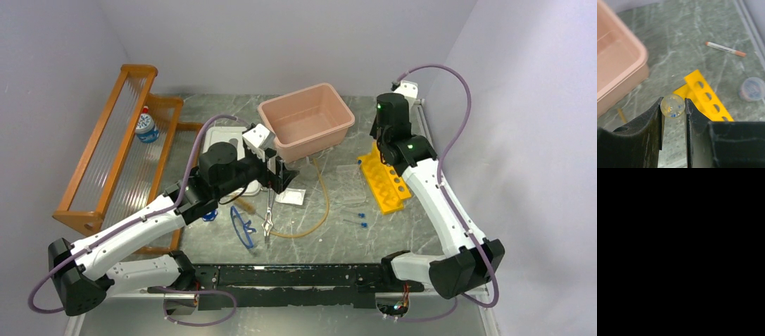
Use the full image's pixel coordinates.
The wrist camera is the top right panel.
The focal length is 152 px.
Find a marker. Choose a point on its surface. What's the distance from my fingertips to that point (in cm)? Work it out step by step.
Where the fingertips would meet: pixel (675, 102), depth ≈ 14.9 cm
Marker: pixel (724, 49), depth ≈ 45.7 cm
Forward = object depth - fingertip depth = 45.7 - 14.9 = 30.8 cm
Right of the fingertips ≈ 13.7 cm
Down from the fingertips ≈ -12.2 cm
Distance = √(forward² + right² + down²) = √(30.8² + 13.7² + (-12.2)²) = 35.8 cm
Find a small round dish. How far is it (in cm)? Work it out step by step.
Location: (752, 89)
Edge pixels: (753, 77), (753, 100)
Apparent span = 100 - 77 = 23 px
Real span ≈ 6.1 cm
Depth = focal length · real span / apparent span = 152 · 6.1 / 23 = 40.3 cm
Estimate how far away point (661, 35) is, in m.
0.486
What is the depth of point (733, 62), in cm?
45.5
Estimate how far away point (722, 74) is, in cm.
44.7
